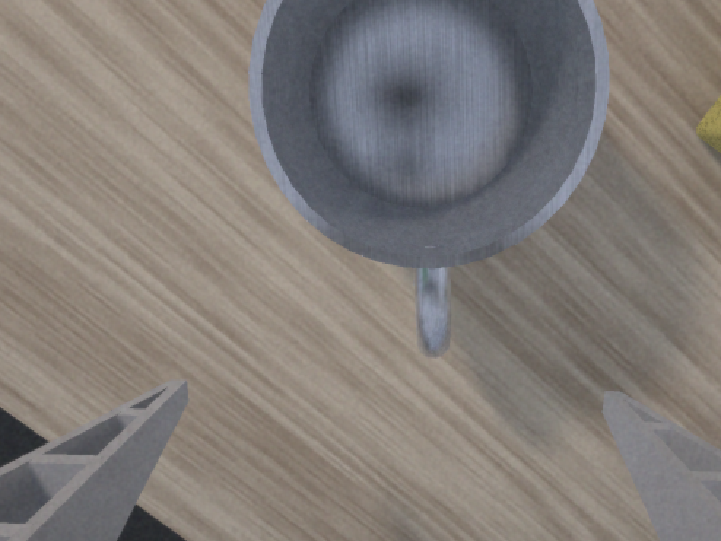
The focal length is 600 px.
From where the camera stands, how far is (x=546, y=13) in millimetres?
155

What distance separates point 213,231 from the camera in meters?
0.227

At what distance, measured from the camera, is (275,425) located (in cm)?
24.8

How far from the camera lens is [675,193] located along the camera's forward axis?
210 mm

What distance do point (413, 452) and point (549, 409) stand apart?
0.192 feet

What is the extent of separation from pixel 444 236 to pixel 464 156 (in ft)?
0.179

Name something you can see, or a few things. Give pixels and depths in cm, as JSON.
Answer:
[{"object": "mug", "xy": [428, 92], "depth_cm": 20.4}]

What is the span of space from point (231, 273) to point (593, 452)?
164 mm

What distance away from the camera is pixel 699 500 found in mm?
101

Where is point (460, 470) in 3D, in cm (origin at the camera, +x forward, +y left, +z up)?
(24.8, -4.2, -8.4)

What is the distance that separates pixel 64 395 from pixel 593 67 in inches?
9.07

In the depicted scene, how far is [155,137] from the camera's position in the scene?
219 mm

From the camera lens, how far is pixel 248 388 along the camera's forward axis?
244 millimetres

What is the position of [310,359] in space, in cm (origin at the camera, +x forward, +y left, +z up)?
(23.9, 2.0, -3.5)

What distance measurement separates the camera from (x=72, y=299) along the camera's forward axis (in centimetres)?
23.9
